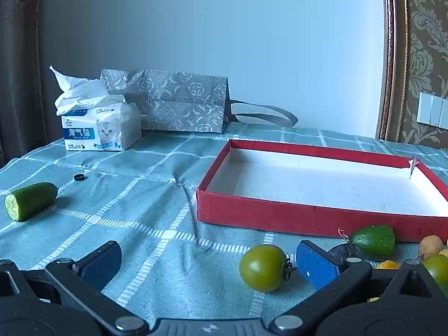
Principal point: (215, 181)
Q1. Give me the signed offset of the tissue pack from the camera along each of the axes x right, y up, z backward, in centimeters.
A1. (-18.8, 8.4, -44.6)

